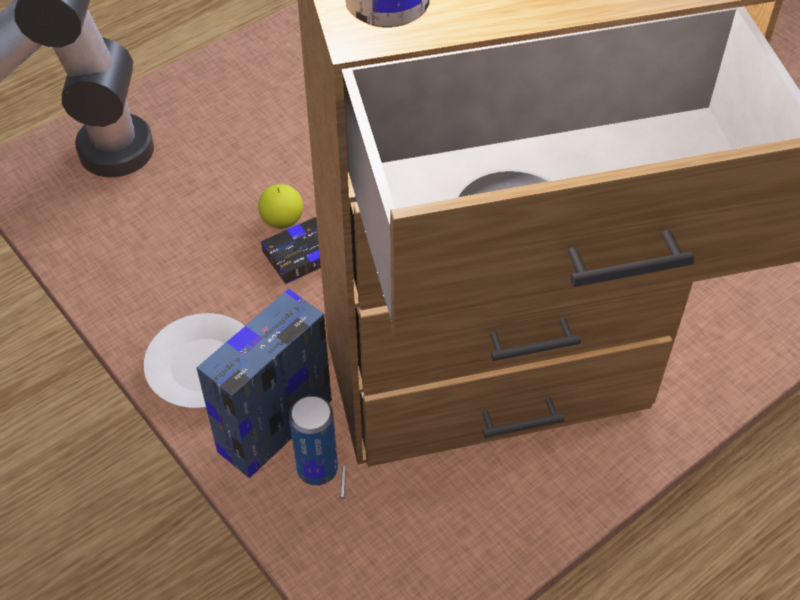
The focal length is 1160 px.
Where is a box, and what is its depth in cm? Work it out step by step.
Pixel: (264, 380)
Endpoints: (212, 432), (325, 327)
Size in pixels = √((325 - 212)² + (432 - 327)²) = 154 px
True size ≈ 19.5 cm
Depth = focal length · true size / size in pixels = 1160 · 19.5 / 154 = 146.9 cm
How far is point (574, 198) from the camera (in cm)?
89.5
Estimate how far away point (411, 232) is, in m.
0.88
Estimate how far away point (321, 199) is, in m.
1.29
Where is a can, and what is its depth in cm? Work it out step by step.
Pixel: (314, 440)
Endpoints: (292, 442), (335, 438)
Size in pixels = √((335 - 292)² + (442 - 438)²) = 43 px
True size ≈ 5.2 cm
Depth = focal length · true size / size in pixels = 1160 · 5.2 / 43 = 140.3 cm
